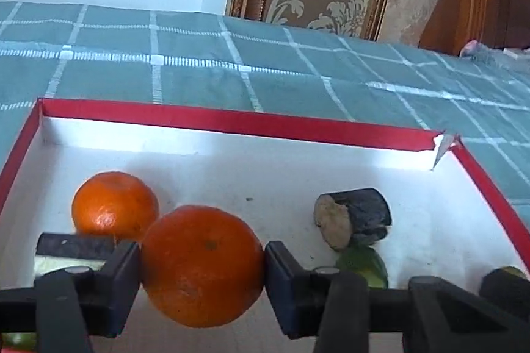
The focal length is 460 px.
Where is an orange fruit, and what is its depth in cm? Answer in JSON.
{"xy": [201, 255], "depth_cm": 12.9}
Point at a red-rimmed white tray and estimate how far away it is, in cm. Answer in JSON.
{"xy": [262, 167], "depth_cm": 31.2}
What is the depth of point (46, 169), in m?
0.28
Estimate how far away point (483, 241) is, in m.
0.27
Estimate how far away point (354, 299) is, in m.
0.09
